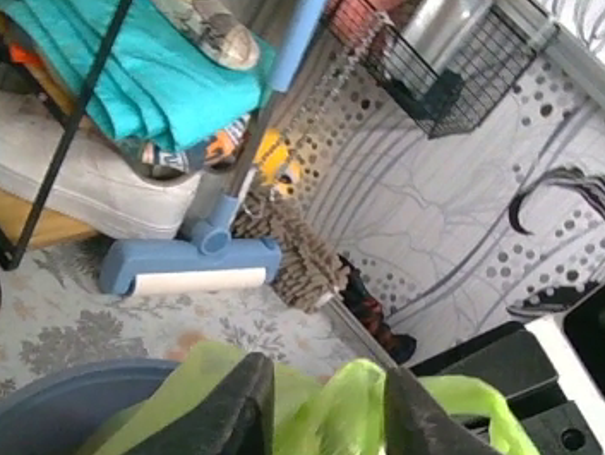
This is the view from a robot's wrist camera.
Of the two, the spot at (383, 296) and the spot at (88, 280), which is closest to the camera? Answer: spot at (88, 280)
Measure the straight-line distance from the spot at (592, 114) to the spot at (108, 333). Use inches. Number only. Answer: 24.2
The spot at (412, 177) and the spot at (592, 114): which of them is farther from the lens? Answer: spot at (412, 177)
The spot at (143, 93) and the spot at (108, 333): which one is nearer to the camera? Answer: spot at (143, 93)
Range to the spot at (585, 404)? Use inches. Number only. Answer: 8.6
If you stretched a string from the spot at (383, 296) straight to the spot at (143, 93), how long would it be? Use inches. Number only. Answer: 21.5
